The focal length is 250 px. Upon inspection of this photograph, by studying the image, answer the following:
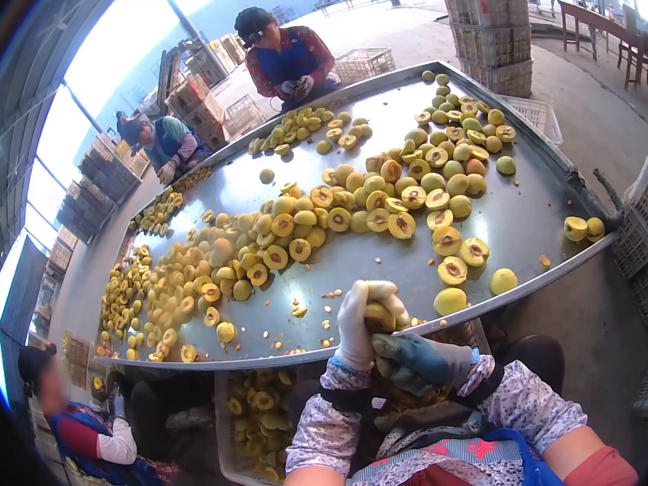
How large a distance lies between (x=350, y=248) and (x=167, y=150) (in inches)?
55.11

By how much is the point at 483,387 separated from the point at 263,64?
1.411 meters

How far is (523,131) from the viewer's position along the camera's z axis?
0.493 m

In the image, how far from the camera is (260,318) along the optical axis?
603mm

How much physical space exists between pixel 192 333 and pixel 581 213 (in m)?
1.128

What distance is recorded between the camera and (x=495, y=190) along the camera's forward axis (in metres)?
0.492

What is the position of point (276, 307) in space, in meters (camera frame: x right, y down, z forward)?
(-0.121, 0.161, 0.602)

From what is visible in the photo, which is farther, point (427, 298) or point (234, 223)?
point (234, 223)

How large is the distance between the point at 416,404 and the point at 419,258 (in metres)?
0.410

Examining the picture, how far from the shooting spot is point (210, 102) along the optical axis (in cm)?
183.2

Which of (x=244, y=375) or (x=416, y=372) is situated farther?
(x=244, y=375)

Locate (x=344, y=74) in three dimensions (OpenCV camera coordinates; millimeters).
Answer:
(133, -1370, 1694)

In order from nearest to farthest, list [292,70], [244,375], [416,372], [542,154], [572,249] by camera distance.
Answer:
[416,372]
[572,249]
[542,154]
[244,375]
[292,70]

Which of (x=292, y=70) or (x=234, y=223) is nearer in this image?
(x=234, y=223)

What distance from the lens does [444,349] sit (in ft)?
0.937

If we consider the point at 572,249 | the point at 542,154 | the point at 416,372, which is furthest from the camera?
the point at 542,154

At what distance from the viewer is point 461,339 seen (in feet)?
1.976

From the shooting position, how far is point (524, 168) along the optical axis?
0.475 m

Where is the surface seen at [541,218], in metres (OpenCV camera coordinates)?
(0.485, -0.051, 0.400)

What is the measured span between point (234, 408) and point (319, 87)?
1416mm

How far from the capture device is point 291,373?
625 millimetres

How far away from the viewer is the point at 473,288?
1.395 feet

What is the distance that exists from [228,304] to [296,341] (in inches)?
10.39
